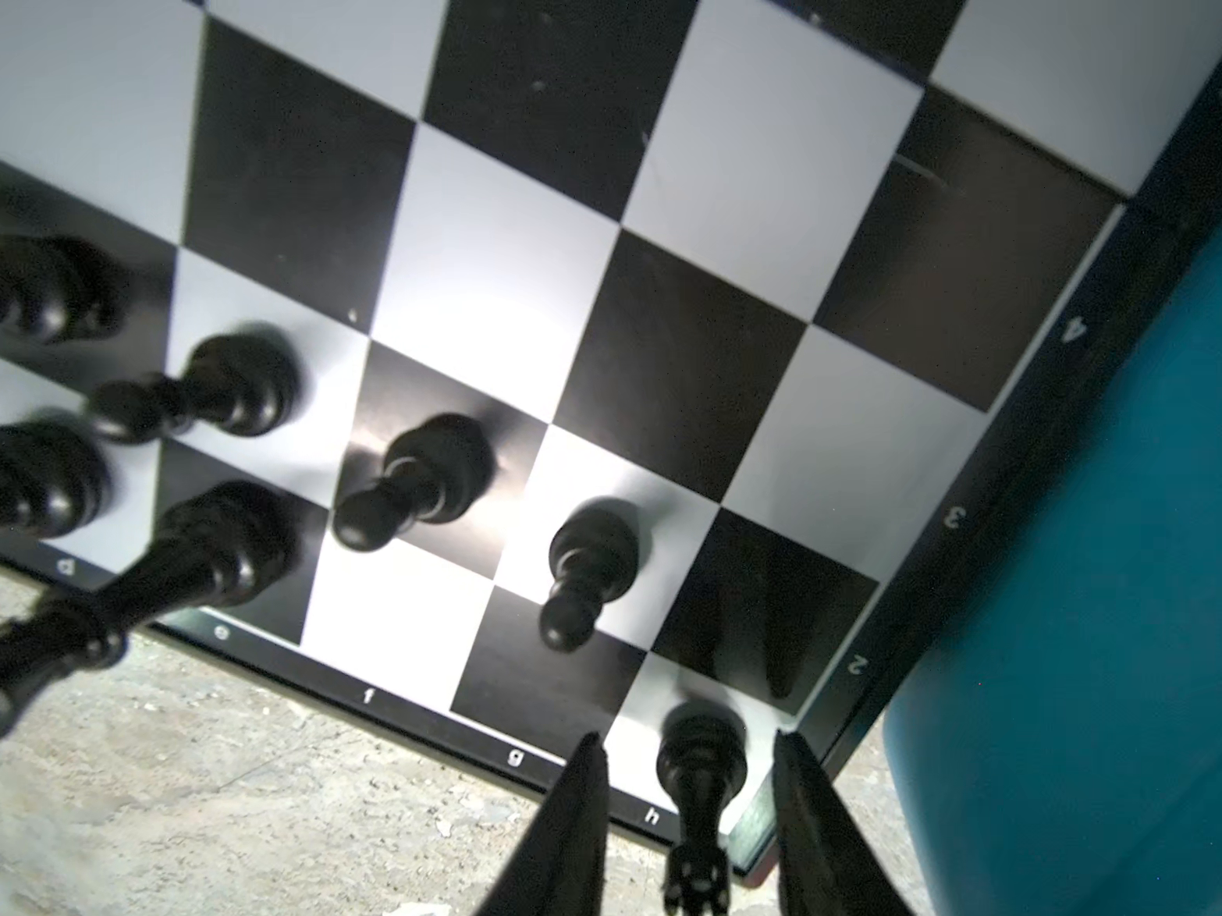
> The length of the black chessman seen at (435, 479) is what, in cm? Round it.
3cm
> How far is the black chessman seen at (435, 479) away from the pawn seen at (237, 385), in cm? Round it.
3cm
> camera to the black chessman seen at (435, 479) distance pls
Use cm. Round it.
8cm
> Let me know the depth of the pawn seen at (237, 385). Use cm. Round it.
8cm
